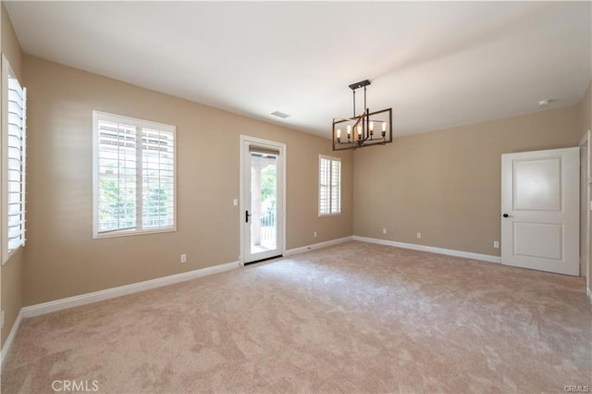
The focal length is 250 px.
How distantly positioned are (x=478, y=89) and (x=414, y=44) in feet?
5.57

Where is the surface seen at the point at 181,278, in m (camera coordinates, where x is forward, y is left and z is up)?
(3.73, 1.71, -1.22)

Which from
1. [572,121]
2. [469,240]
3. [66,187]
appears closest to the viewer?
[66,187]

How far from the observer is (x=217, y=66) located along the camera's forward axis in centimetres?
282

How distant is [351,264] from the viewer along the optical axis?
461cm

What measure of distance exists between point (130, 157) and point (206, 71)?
149cm

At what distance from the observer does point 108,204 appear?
121 inches

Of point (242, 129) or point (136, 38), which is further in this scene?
point (242, 129)

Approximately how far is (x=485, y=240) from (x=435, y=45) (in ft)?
13.7

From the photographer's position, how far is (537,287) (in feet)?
11.5

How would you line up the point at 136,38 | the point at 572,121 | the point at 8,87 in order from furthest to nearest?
the point at 572,121, the point at 136,38, the point at 8,87

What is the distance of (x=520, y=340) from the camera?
2.23m

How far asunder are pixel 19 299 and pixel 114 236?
37.6 inches

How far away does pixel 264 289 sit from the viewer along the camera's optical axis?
135 inches

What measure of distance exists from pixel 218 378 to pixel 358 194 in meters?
5.76

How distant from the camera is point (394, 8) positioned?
6.30 ft

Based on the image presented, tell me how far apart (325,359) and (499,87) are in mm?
3965

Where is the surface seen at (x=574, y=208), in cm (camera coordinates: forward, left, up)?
(396, -442, -18)

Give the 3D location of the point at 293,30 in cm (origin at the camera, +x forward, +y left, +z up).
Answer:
(219, 2, 146)

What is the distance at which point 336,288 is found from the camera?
349cm

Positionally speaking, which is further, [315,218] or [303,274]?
[315,218]

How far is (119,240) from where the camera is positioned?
3191mm

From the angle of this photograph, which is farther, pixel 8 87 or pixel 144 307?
pixel 144 307
